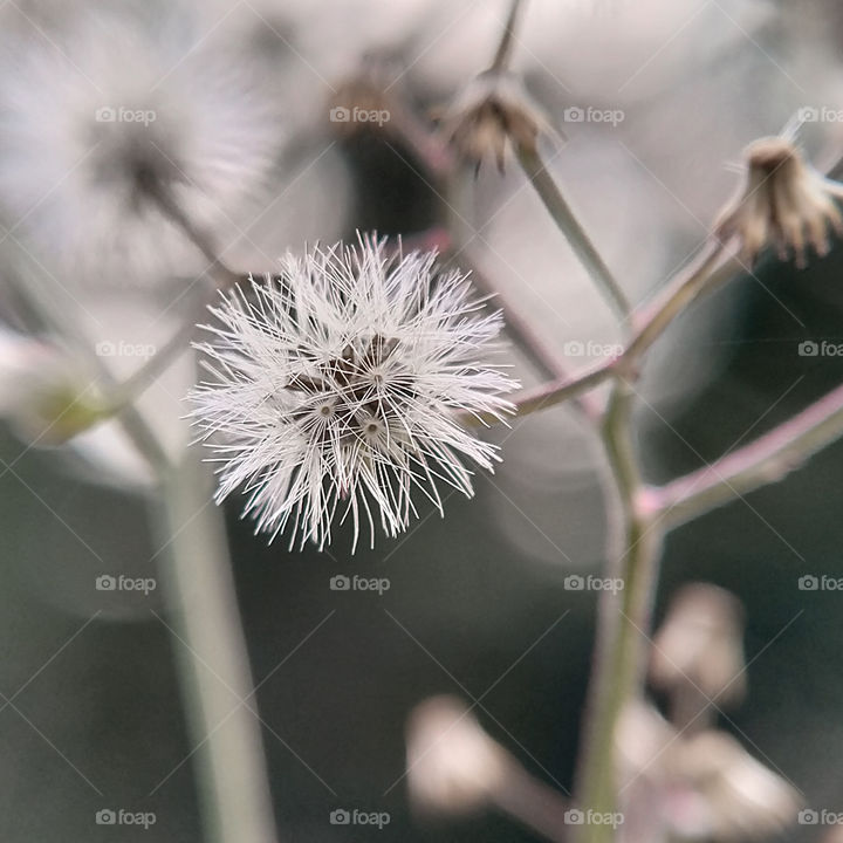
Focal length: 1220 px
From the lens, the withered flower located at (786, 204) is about 4.5 cm away.
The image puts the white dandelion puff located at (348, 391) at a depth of 5.1 cm.
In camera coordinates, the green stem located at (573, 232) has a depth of 5.0 cm.
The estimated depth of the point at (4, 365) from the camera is 5.6 cm.
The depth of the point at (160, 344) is 5.9 cm.
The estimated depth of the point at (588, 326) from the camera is 5.9 cm.
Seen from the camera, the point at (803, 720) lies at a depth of 6.0 cm.
